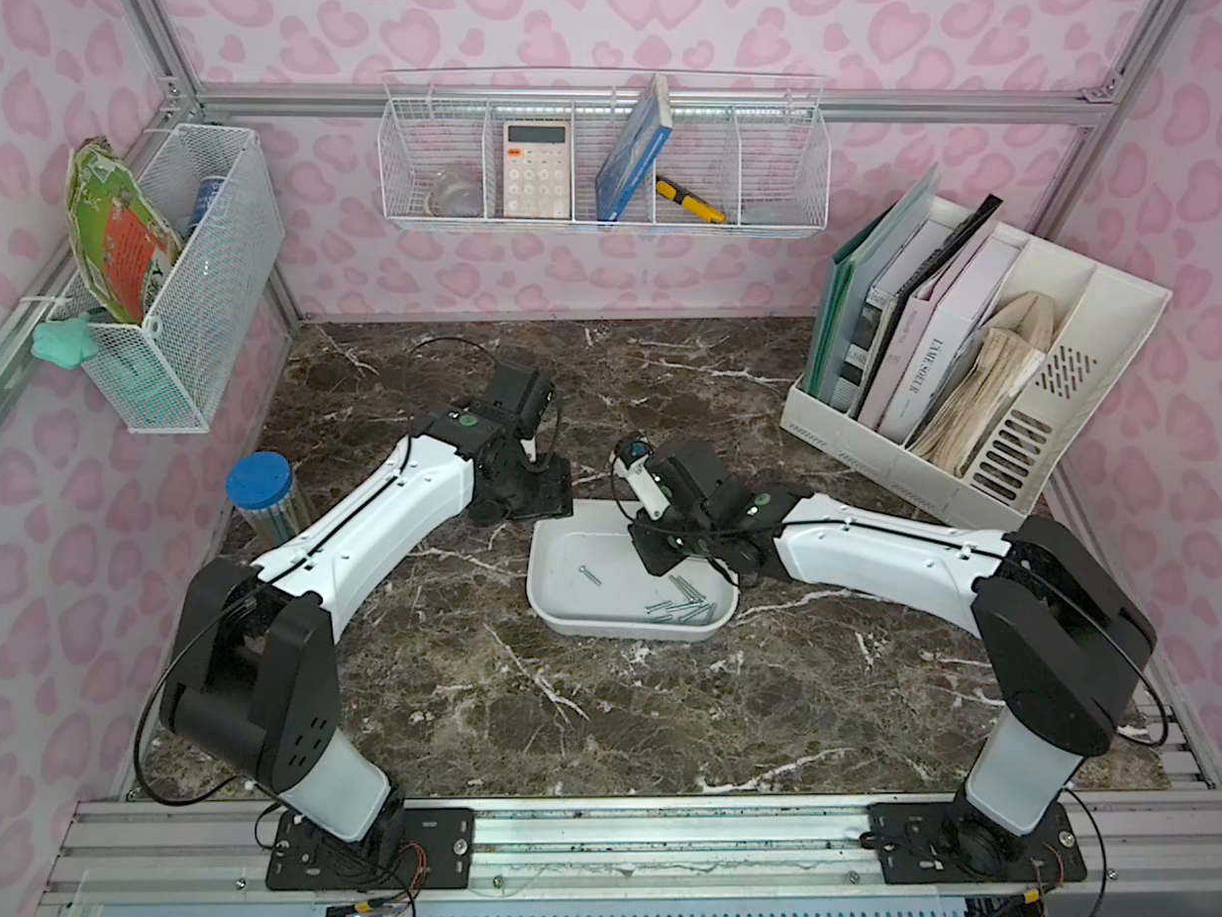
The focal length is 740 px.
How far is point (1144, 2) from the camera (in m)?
0.89
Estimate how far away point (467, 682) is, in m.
0.86
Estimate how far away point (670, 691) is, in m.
0.85
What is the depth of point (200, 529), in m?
1.01
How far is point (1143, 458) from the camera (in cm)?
96.0
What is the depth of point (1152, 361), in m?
0.95
